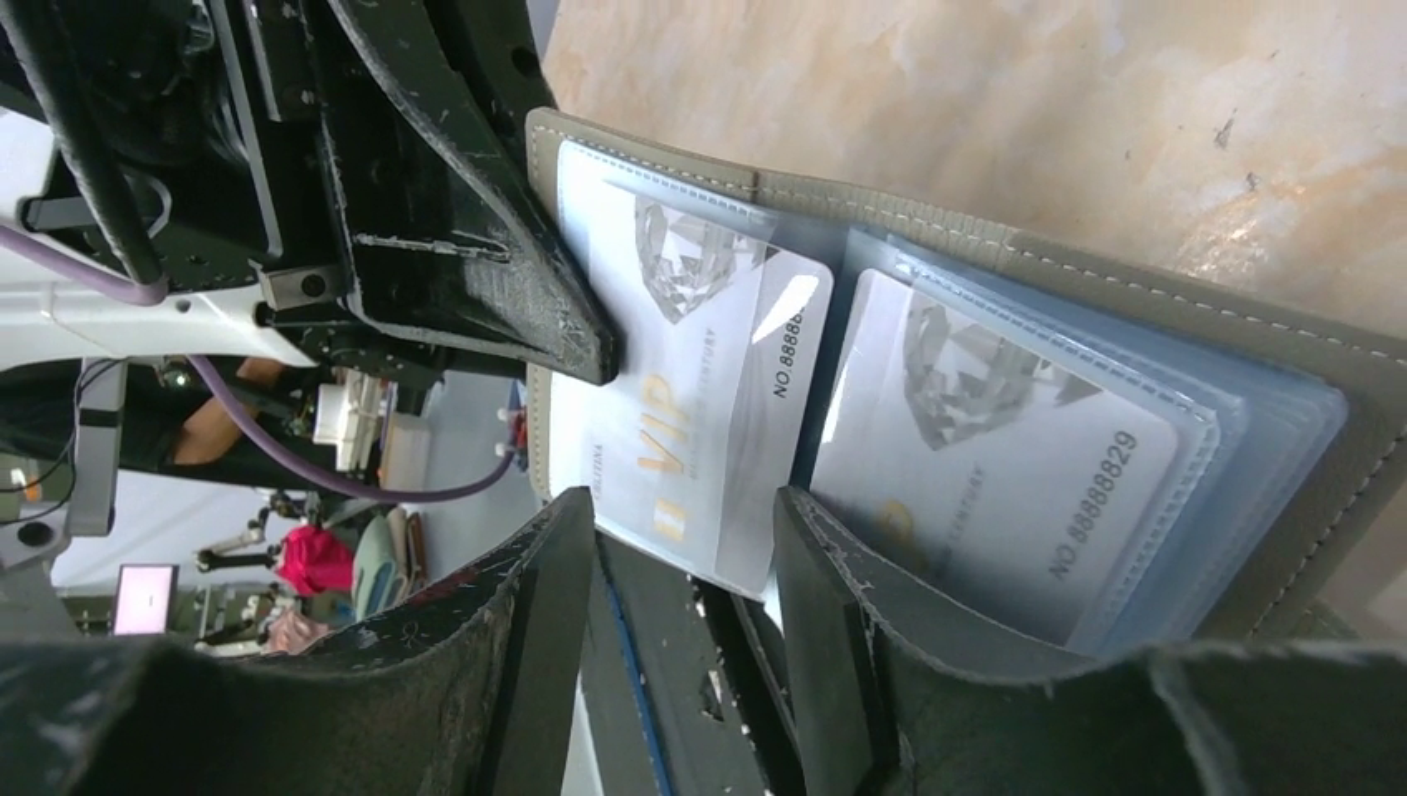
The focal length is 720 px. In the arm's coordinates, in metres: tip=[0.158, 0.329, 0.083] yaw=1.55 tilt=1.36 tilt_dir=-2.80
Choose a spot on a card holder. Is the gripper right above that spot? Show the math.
Card holder: at (1356, 357)
Going straight down, the gripper lands at: (716, 504)
Gap right in the image ≈ 0.100 m
Gap up in the image ≈ 0.010 m
Image right, in the arm's axes = (cos(yaw), sin(yaw)) = (cos(1.55), sin(1.55)) = (0.021, 1.000)
Image up, in the arm's axes = (-sin(yaw), cos(yaw)) = (-1.000, 0.021)
Move = gap right * image right + gap up * image up = 0.100 * (0.021, 1.000) + 0.010 * (-1.000, 0.021) = (-0.008, 0.100) m
New position = tip + move = (0.158, 0.329) + (-0.008, 0.100) = (0.150, 0.429) m
Distance to move = sqrt((-0.008)^2 + 0.100^2) = 0.100 m
Lined up (within 0.02 m)? 0.100 >= 0.02, so no
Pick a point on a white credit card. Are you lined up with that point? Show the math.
White credit card: at (994, 465)
Going straight down, the gripper lands at: (716, 504)
Gap right in the image ≈ 0.059 m
Gap up in the image ≈ 0.000 m
Image right, in the arm's axes = (cos(yaw), sin(yaw)) = (cos(1.55), sin(1.55)) = (0.021, 1.000)
Image up, in the arm's axes = (-sin(yaw), cos(yaw)) = (-1.000, 0.021)
Move = gap right * image right + gap up * image up = 0.059 * (0.021, 1.000) + 0.000 * (-1.000, 0.021) = (0.001, 0.059) m
New position = tip + move = (0.158, 0.329) + (0.001, 0.059) = (0.159, 0.388) m
Distance to move = sqrt(0.001^2 + 0.059^2) = 0.059 m
Lined up (within 0.02 m)? 0.059 >= 0.02, so no
